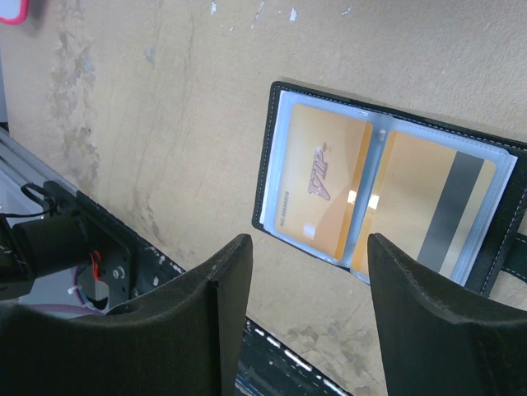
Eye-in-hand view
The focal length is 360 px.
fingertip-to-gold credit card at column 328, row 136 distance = 8.1 cm
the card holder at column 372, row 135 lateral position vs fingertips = 3.4 cm right
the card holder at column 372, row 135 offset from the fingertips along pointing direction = 6.8 cm
